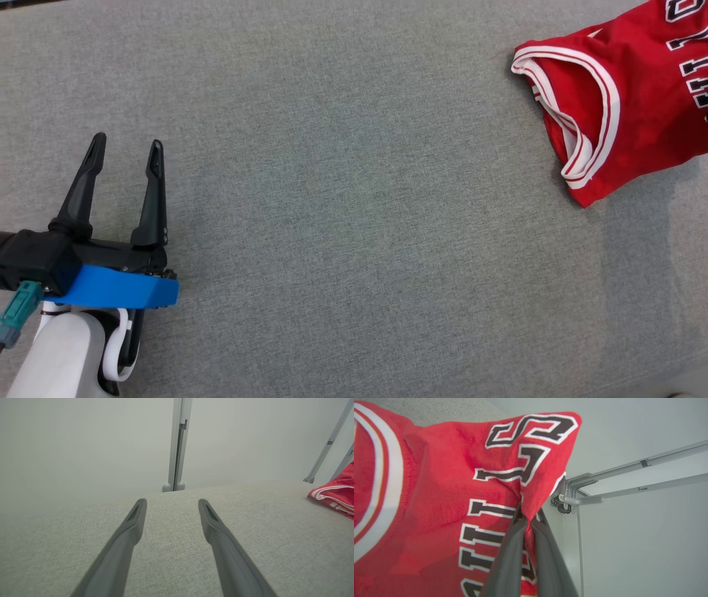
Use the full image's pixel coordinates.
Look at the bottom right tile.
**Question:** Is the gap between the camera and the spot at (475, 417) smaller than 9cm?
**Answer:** no

